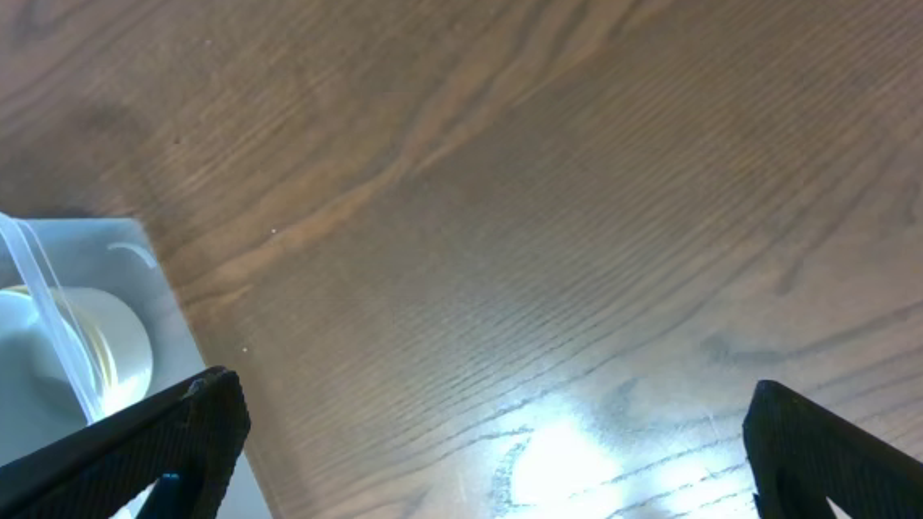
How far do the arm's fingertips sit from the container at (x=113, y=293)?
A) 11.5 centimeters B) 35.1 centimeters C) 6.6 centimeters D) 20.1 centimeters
B
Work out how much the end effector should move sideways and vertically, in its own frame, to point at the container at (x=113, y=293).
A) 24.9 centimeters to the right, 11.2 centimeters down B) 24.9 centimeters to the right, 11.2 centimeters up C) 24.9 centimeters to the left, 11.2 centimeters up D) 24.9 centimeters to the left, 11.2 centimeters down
D
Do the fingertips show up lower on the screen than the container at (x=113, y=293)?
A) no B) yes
B
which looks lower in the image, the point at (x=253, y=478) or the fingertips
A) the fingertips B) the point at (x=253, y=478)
B
